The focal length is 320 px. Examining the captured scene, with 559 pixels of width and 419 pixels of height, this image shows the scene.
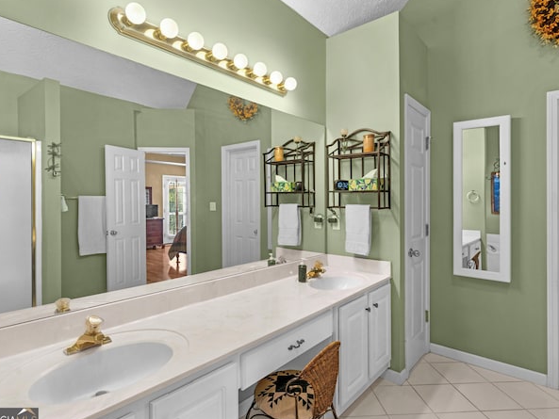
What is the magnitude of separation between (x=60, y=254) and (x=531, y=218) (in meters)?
2.86

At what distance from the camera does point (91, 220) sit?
1.29 m

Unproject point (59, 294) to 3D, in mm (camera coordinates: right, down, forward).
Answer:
(-857, 330, 1243)

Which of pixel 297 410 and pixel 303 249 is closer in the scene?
pixel 297 410

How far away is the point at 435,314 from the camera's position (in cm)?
282

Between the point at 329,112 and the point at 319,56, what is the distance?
45 cm

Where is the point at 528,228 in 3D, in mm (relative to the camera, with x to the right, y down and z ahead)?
(1776, 133, 2344)

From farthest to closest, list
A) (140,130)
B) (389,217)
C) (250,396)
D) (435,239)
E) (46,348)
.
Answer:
1. (435,239)
2. (389,217)
3. (250,396)
4. (140,130)
5. (46,348)

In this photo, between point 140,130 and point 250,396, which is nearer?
point 140,130

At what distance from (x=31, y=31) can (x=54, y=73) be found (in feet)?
0.50

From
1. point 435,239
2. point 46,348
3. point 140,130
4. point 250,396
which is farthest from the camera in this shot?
point 435,239

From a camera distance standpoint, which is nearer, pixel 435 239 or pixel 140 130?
pixel 140 130

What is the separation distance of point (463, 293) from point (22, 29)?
316 centimetres

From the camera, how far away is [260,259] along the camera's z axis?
2101 mm

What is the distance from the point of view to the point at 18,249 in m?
1.12

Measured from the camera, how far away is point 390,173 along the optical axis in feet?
7.63

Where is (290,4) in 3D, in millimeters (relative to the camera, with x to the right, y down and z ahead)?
(82, -1516, 2353)

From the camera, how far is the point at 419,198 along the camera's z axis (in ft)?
8.56

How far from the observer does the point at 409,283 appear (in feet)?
8.12

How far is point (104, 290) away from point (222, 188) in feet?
2.57

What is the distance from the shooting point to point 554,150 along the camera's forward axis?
2.20m

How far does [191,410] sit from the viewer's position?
41.5 inches

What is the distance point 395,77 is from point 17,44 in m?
2.13
